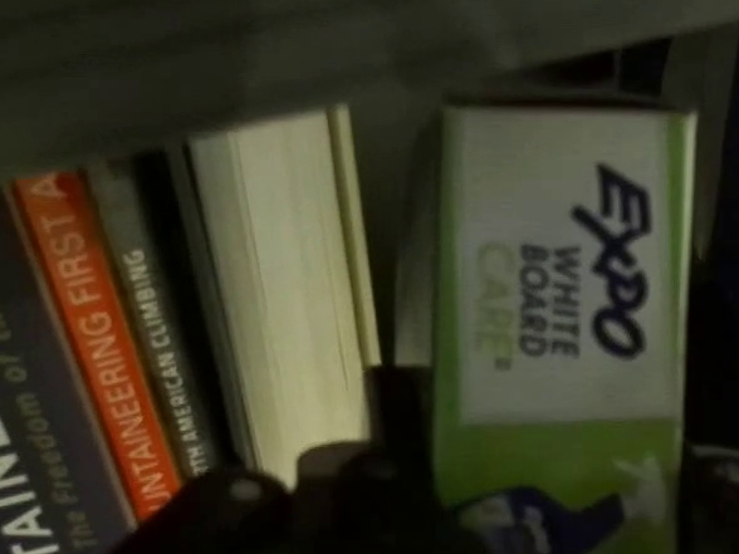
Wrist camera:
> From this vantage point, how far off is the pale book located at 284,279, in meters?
0.183 m
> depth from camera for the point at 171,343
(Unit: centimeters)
18.3 cm
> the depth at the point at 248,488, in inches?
4.6 in
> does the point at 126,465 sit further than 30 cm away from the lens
no
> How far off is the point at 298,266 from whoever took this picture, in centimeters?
18.3 cm
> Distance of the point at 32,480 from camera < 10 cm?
no
